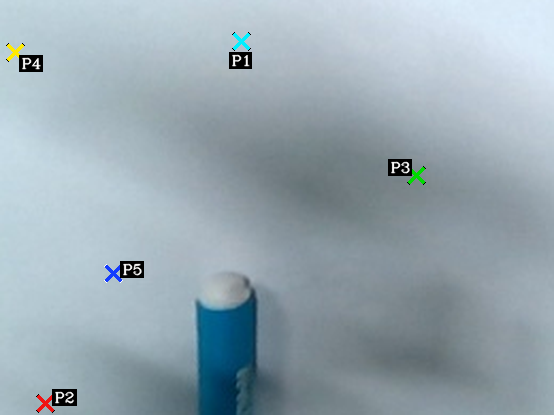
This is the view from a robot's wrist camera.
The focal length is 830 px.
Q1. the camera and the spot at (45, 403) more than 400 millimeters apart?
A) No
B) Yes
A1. A

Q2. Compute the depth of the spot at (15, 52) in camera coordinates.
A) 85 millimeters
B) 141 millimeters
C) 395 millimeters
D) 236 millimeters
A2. D

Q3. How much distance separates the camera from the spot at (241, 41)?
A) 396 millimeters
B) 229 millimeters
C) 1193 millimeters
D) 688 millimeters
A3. B

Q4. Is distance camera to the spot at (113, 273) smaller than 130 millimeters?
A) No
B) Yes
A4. A

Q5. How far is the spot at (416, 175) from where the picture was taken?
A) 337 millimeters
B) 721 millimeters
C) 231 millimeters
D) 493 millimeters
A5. C

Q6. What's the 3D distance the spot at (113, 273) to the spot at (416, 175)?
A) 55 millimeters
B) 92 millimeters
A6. B

